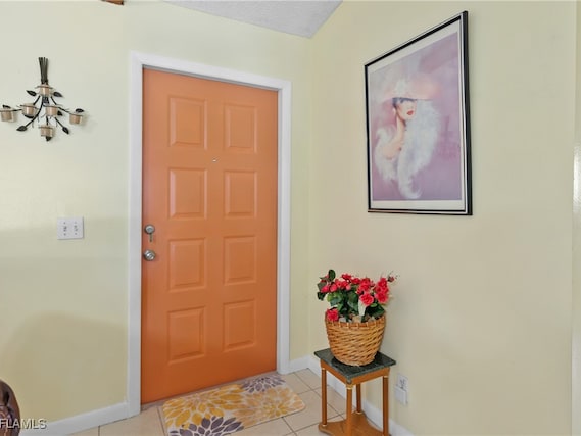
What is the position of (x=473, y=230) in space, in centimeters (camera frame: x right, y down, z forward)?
(72, 5, 130)

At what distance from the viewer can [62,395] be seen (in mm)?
1784

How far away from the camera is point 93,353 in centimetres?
185

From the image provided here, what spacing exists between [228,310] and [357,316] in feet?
3.21

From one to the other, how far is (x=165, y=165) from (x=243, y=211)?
0.56 m

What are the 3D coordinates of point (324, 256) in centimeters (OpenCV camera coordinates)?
(23, 26, 228)

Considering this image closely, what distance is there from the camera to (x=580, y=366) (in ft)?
3.42

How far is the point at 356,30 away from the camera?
1.94 meters

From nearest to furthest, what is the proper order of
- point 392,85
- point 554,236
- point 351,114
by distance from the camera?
point 554,236 → point 392,85 → point 351,114

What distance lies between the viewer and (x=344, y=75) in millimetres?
2067

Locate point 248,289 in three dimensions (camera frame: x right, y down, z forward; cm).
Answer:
(-28, 49, 230)

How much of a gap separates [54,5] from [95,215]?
1069mm

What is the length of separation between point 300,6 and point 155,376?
2.41 m

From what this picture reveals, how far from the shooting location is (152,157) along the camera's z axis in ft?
6.55

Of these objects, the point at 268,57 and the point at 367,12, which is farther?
the point at 268,57

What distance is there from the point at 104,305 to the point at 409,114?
187 centimetres

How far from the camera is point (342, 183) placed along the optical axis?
2.09 metres

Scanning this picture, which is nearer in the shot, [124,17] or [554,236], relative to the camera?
[554,236]

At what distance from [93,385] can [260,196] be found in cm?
144

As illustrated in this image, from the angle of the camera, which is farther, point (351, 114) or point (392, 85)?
point (351, 114)

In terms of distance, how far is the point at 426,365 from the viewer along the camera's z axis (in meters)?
1.52

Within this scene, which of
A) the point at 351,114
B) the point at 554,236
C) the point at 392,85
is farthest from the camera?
the point at 351,114

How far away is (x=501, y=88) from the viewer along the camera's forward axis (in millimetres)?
1191
